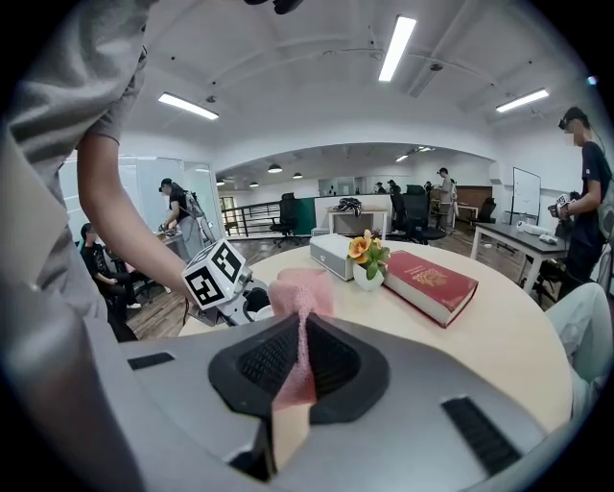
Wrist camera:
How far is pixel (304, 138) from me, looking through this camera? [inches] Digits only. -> 113.9
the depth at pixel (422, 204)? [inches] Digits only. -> 78.3
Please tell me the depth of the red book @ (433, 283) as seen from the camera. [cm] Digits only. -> 27.1
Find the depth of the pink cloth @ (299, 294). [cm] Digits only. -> 11.4
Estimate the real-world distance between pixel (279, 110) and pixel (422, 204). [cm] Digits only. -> 368.0
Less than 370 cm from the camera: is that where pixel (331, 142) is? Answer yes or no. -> yes
